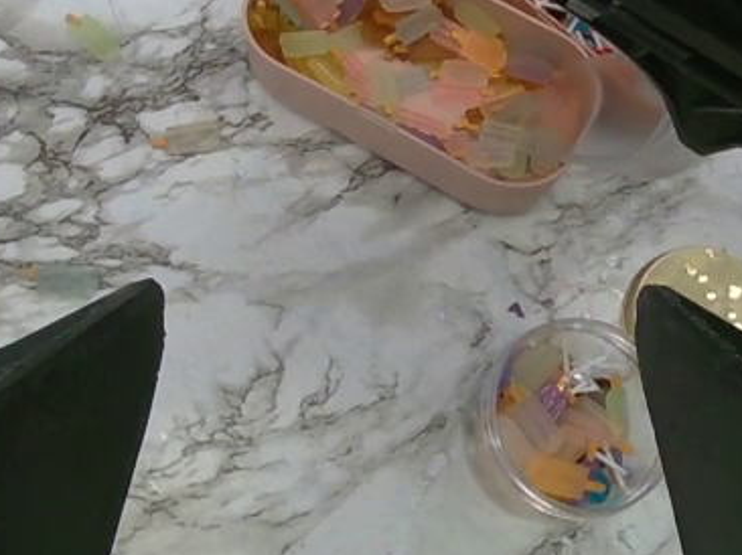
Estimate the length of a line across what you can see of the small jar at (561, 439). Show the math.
True span ≈ 8.6 cm
Opposite edges: (536, 329), (580, 521)
Span in pixels = √((580 - 536)² + (521 - 329)²) = 197 px
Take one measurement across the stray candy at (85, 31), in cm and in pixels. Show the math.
True span ≈ 3.5 cm
Opposite edges: (67, 19), (118, 53)
Span in pixels = √((118 - 67)² + (53 - 19)²) = 61 px
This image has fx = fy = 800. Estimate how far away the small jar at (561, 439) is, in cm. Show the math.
Distance = focal length · true span / span in pixels = 800 · 8.6 / 197 = 34.9 cm
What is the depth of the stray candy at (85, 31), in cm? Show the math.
Distance = focal length · true span / span in pixels = 800 · 3.5 / 61 = 45.9 cm
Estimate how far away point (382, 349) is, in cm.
39.2
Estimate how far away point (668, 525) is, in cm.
37.9
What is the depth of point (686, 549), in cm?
12.1
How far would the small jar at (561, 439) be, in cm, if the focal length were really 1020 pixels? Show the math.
Distance = focal length · true span / span in pixels = 1020 · 8.6 / 197 = 44.5 cm
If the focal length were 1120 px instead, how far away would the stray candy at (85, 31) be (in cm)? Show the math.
Distance = focal length · true span / span in pixels = 1120 · 3.5 / 61 = 64.3 cm
